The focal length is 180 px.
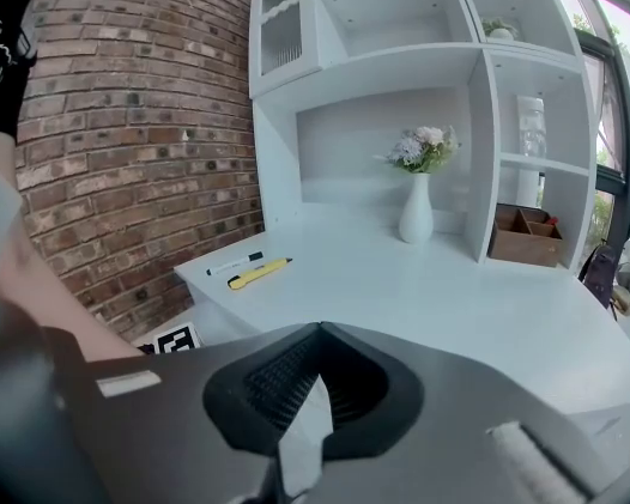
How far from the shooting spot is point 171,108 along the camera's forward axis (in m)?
0.385

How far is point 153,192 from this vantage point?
43.0 centimetres

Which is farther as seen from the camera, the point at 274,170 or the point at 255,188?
the point at 255,188

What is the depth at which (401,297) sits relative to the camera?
0.936 feet

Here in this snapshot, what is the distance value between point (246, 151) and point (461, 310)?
86.9 centimetres

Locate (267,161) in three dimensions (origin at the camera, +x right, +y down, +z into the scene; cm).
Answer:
(-18.3, -34.4, 62.4)

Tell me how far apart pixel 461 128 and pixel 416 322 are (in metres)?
0.702

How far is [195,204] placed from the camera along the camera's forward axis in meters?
0.560

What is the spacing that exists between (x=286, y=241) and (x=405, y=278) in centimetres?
37.7

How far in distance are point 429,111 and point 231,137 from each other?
779 mm

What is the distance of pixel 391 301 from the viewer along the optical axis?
0.281 metres

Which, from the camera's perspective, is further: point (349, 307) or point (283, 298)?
point (283, 298)

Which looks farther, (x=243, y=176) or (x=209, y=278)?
(x=243, y=176)

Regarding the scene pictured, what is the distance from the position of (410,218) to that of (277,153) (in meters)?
0.552

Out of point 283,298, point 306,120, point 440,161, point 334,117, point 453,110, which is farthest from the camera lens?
point 306,120

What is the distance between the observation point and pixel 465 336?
18.9cm

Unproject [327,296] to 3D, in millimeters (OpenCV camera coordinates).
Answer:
(21, 77, 308)

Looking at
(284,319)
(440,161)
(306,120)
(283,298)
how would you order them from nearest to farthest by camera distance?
(284,319) → (283,298) → (440,161) → (306,120)

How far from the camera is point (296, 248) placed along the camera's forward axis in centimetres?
51.7

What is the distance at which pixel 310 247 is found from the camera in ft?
1.710

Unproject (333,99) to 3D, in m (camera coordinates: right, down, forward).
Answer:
(0.070, -0.588, 0.559)

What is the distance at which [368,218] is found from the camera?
2.261 feet

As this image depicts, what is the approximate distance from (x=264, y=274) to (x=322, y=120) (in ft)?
2.431
